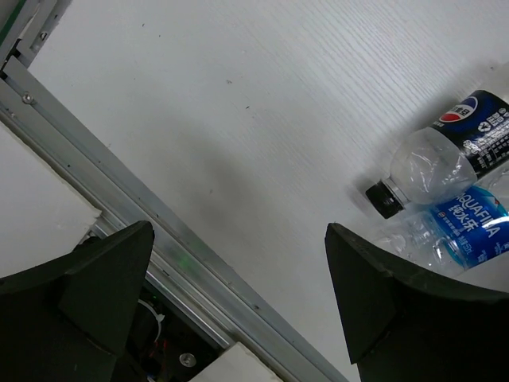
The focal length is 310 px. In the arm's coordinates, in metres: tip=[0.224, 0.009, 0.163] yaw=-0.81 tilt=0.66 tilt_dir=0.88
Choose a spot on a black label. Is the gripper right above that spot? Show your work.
Black label: at (475, 125)
Spot straight below the gripper: (259, 173)
Offset right in the image ≈ 0.156 m
Offset up in the image ≈ 0.048 m
Image right, in the arm's axes = (cos(yaw), sin(yaw)) = (cos(-0.81), sin(-0.81)) = (0.689, -0.724)
Image up, in the arm's axes = (-sin(yaw), cos(yaw)) = (0.724, 0.689)
Move = offset right * image right + offset up * image up = 0.156 * (0.689, -0.724) + 0.048 * (0.724, 0.689) = (0.142, -0.080) m
Target = tip + move = (0.224, 0.009) + (0.142, -0.080) = (0.366, -0.071) m
Distance to move = sqrt(0.142^2 + (-0.080)^2) = 0.163 m
Lined up (within 0.02 m)? 0.163 >= 0.02, so no
